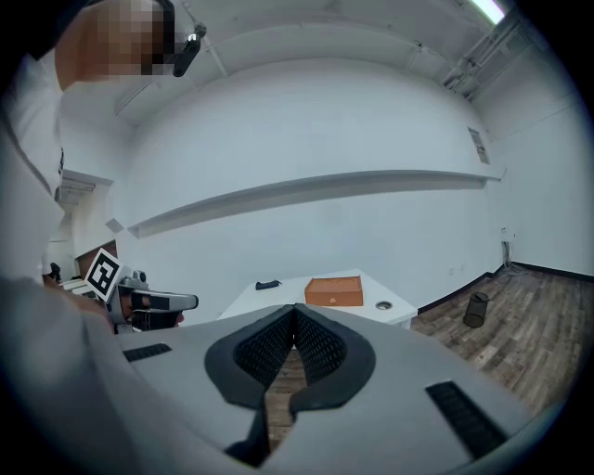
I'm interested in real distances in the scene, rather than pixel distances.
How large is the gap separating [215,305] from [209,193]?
109.5 centimetres

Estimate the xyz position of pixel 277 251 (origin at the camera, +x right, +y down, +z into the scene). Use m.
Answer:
(-0.163, 0.138, 1.175)

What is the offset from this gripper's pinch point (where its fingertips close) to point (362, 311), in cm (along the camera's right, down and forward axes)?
(25.7, 23.3, 35.6)

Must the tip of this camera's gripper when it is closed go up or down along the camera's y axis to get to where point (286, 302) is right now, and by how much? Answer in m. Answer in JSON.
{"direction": "down", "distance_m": 0.274}

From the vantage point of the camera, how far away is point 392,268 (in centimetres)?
111.7

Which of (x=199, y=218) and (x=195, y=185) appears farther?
(x=199, y=218)

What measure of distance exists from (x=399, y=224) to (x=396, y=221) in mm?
45

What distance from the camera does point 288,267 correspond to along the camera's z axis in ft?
3.848

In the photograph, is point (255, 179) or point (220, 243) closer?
point (255, 179)

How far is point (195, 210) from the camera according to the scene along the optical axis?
121.5cm

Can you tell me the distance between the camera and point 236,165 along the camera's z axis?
1020 mm

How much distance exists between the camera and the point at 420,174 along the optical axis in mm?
1037

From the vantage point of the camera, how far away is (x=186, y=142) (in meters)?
1.045

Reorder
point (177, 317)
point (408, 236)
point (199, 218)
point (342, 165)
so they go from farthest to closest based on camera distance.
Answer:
point (199, 218), point (408, 236), point (342, 165), point (177, 317)

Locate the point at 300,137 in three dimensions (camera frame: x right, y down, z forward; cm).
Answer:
(3.3, -78.4, 98.6)

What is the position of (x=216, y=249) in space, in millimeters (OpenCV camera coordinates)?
(-746, 126, 1210)

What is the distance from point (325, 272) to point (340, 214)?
0.502 metres

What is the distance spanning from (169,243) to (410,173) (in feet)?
8.477

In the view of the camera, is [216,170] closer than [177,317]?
No

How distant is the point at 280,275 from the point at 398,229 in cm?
113.6

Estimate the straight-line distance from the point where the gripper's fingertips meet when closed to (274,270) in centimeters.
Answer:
111.8

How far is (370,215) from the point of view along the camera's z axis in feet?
3.673

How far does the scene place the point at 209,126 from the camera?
102.6cm

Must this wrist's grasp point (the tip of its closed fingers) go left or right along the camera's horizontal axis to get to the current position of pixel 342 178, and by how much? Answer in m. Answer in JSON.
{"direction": "right", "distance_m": 0.390}

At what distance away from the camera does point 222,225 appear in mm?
1200

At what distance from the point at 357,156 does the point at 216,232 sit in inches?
54.47

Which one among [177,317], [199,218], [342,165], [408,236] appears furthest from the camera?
[199,218]
